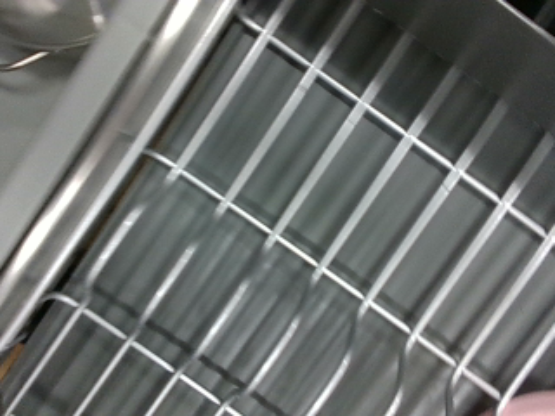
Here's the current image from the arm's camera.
Input: Pixel (x=21, y=292) or pixel (x=540, y=236), which one's closer?
Output: Pixel (x=21, y=292)
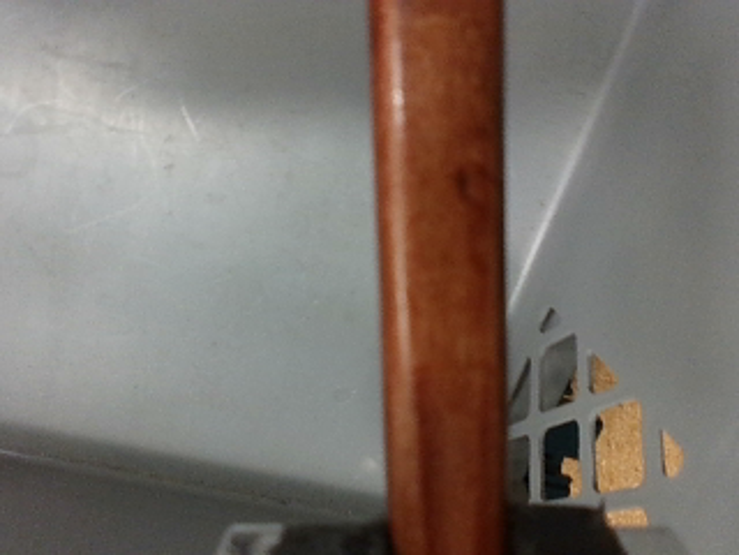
Input: Pixel (x=356, y=366) or pixel (x=112, y=174), which one's closer?
Output: Pixel (x=112, y=174)
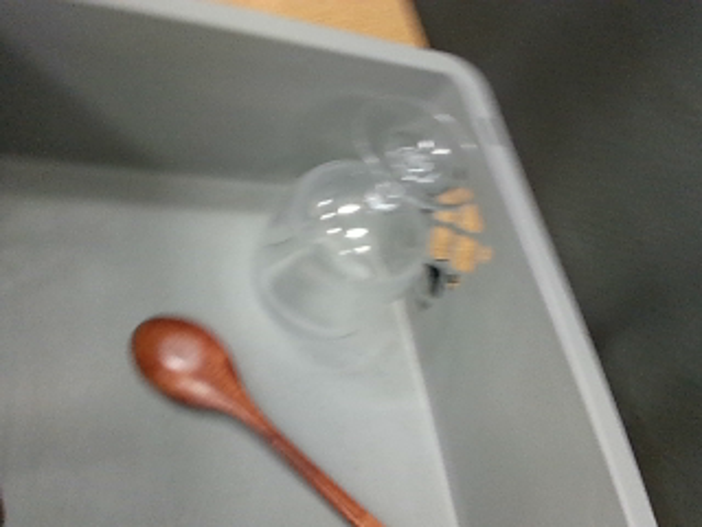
Input: Pixel (x=183, y=124) or pixel (x=589, y=66), which one's closer?
Output: Pixel (x=183, y=124)
